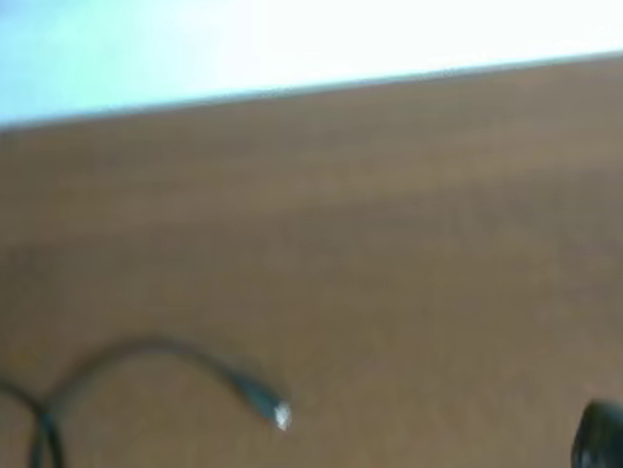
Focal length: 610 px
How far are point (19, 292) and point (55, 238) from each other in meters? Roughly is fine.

0.05m

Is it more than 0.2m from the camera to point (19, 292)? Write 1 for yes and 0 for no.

1

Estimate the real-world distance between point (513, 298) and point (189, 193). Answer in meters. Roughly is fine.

0.27m

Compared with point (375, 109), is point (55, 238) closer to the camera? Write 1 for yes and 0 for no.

1

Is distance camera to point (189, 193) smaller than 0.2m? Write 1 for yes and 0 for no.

0

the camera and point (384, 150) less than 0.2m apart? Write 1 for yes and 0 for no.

0

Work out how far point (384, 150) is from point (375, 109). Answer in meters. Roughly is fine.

0.06m

